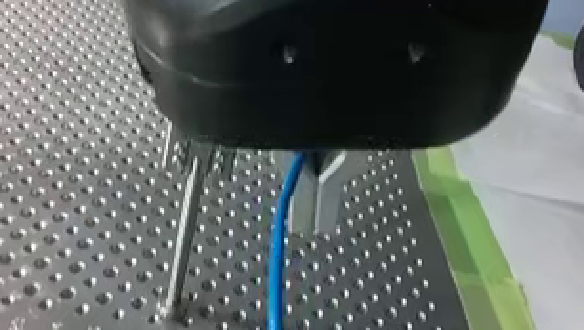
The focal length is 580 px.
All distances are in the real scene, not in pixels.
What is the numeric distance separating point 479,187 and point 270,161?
192 millimetres

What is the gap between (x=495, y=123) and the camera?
2.114 ft

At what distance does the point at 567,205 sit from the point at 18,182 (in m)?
0.465

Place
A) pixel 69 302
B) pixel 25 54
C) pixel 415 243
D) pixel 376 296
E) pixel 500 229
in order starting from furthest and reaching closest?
pixel 25 54
pixel 500 229
pixel 415 243
pixel 376 296
pixel 69 302

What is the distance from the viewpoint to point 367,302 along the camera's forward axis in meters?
0.379

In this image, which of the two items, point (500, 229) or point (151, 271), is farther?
point (500, 229)

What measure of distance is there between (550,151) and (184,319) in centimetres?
46.4

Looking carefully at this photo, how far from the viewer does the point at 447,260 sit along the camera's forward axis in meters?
0.433

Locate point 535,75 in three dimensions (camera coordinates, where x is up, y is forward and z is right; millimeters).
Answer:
(120, 809, 328)

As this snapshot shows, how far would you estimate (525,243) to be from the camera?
476 mm

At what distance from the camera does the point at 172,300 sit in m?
0.327

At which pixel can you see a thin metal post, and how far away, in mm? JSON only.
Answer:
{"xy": [184, 229], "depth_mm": 296}

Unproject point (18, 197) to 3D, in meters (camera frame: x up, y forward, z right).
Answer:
(-0.021, 0.376, -0.181)

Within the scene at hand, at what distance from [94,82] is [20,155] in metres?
0.118

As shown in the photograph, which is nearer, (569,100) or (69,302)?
(69,302)

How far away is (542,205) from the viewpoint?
53.0 centimetres

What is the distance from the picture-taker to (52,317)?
0.312 m

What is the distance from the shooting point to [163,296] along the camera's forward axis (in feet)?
1.118
